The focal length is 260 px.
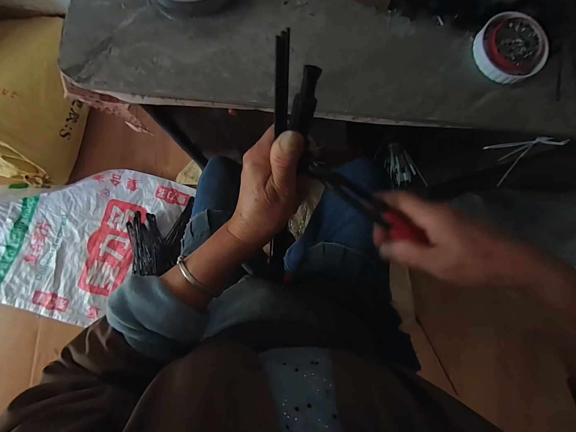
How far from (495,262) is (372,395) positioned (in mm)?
141

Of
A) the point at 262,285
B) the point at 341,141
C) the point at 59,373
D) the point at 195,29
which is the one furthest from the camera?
the point at 341,141

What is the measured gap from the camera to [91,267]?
3.413 ft

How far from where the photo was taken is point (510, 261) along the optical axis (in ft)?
0.66

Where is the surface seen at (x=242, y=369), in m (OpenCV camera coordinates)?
(-0.038, 0.127, 0.215)

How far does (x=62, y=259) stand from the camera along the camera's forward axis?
1042mm

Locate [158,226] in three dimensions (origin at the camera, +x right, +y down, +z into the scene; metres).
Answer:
(-0.528, 0.043, 1.049)

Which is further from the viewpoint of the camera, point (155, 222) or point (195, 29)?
point (155, 222)

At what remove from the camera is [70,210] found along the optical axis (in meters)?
1.06

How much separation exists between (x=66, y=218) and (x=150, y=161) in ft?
1.33

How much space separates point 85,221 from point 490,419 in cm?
184.6

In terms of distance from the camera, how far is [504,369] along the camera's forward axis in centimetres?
104.6

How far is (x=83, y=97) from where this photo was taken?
1.130 feet

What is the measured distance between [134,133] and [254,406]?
1.19 metres

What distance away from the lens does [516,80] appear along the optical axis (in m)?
0.35

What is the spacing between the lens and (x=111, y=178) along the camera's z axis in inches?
41.75

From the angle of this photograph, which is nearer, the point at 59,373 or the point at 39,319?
the point at 59,373

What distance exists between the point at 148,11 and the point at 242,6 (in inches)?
4.72

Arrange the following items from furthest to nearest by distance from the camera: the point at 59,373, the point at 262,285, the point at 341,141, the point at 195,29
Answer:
the point at 341,141
the point at 262,285
the point at 195,29
the point at 59,373

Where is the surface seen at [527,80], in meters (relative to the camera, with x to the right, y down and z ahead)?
(0.321, -0.182, 0.348)

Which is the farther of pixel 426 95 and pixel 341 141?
pixel 341 141

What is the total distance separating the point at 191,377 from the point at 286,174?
0.17m

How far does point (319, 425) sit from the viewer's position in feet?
0.62
